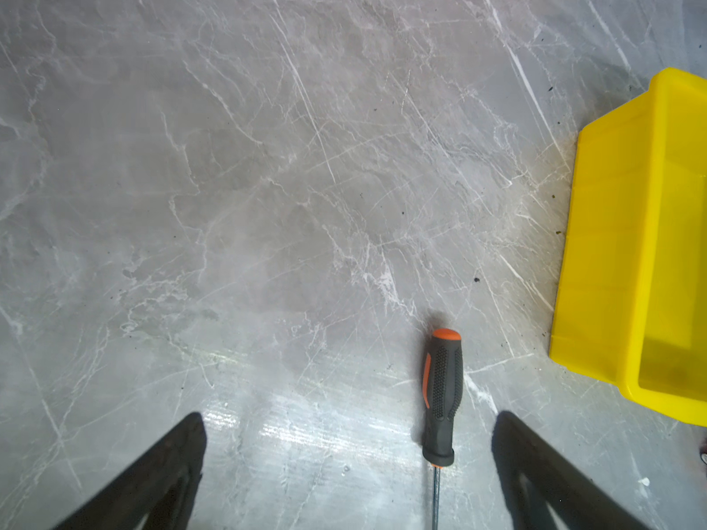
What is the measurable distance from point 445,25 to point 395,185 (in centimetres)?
15.8

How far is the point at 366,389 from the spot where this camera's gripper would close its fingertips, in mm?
156

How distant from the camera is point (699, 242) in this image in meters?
0.319

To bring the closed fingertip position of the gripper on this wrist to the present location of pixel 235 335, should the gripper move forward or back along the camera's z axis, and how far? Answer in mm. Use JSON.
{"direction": "forward", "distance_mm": 132}

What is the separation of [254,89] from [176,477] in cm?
25.0

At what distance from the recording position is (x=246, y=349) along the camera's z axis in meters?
0.227

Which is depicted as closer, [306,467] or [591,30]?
[306,467]

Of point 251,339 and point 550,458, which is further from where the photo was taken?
point 251,339

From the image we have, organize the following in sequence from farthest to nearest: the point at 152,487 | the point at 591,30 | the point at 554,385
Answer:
the point at 591,30 > the point at 554,385 > the point at 152,487

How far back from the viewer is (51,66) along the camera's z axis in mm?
214

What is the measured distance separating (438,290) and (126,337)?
0.795ft

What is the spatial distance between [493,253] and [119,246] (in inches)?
11.99

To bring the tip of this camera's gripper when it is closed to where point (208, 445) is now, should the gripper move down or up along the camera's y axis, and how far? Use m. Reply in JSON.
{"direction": "down", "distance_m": 0.073}

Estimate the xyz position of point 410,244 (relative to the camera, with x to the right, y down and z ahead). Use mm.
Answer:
(49, -17, 258)

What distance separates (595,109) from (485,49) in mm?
133

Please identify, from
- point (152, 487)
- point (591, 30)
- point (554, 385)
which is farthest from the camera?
point (591, 30)

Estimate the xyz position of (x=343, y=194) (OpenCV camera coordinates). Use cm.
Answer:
(-0.8, -5.6, 25.0)

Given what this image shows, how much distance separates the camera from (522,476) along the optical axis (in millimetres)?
82

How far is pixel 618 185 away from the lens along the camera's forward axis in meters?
0.244

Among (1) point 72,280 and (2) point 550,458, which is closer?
(2) point 550,458

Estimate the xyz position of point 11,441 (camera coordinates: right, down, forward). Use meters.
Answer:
(-0.226, 0.109, 0.197)

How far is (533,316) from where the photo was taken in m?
0.277

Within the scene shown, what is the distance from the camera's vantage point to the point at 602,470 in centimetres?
28.2

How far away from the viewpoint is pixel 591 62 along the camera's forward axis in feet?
1.017

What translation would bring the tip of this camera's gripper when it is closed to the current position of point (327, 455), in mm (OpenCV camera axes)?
(-20, 90, 140)

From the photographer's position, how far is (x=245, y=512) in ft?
0.726

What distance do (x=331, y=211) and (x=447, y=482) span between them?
0.770 feet
